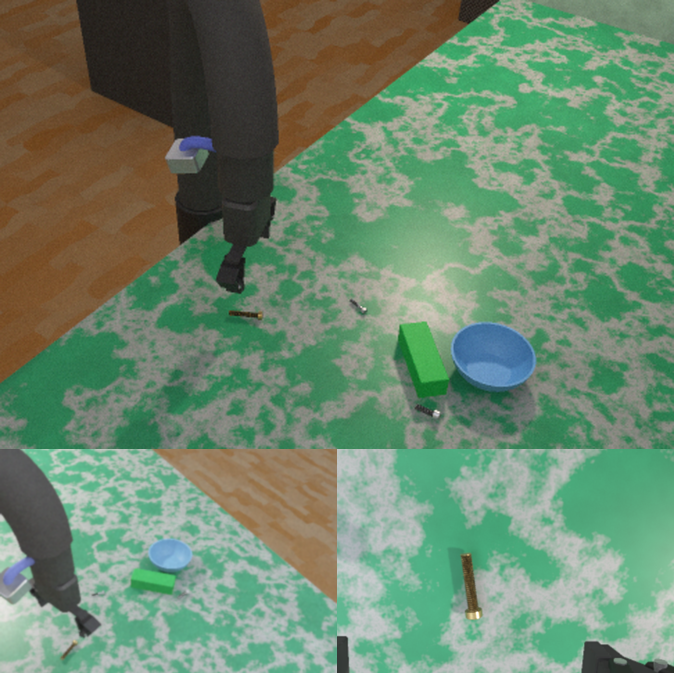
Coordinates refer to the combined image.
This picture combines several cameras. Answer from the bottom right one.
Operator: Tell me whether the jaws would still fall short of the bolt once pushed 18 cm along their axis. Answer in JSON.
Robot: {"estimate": false}
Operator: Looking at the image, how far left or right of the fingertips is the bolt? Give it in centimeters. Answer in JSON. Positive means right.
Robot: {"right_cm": 0.1}
